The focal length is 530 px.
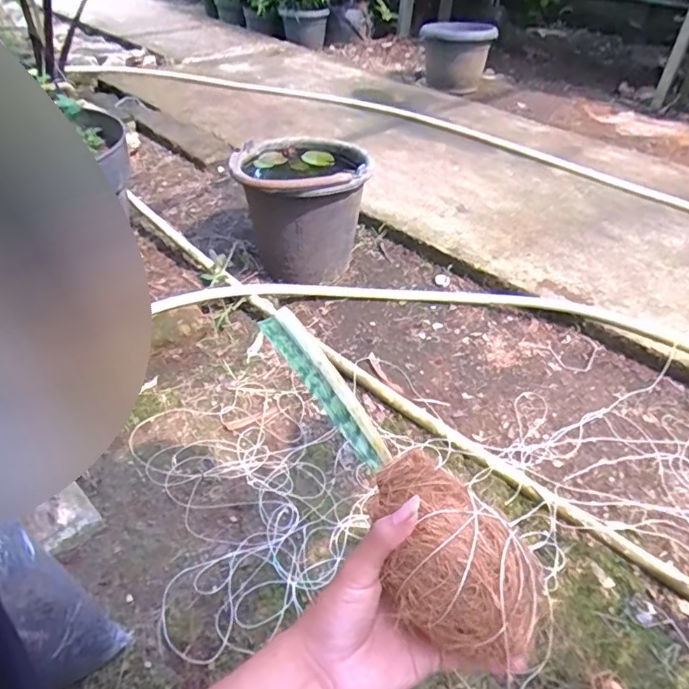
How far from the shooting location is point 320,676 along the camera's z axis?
0.302 m

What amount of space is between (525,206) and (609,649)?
1.075 m

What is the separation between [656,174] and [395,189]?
33.03 inches

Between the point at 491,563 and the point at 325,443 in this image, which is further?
the point at 325,443

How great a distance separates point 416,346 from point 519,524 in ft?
1.296

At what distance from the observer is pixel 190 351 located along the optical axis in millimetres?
970

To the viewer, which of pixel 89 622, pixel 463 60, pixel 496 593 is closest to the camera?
pixel 496 593

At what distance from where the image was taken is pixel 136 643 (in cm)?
60.3

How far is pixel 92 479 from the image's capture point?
2.462ft

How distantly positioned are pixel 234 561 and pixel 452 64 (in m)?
2.209

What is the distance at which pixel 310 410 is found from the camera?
871 millimetres

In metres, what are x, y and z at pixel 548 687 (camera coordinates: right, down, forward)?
(0.224, 0.377, 0.584)

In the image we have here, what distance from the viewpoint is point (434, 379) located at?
37.41 inches

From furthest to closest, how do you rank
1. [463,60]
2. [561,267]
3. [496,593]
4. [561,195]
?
[463,60] → [561,195] → [561,267] → [496,593]

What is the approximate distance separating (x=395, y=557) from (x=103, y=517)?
0.555 m

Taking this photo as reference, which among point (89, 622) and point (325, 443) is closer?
point (89, 622)

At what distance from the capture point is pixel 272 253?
111.3 centimetres

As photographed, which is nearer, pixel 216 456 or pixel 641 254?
pixel 216 456

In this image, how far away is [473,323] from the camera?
1.068 meters

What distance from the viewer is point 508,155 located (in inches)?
64.91

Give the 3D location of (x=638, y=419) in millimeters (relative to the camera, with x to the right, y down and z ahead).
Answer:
(491, 124, 887)

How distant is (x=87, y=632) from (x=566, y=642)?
20.70 inches

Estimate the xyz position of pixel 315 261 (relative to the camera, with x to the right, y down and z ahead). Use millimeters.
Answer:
(-60, -171, 1099)
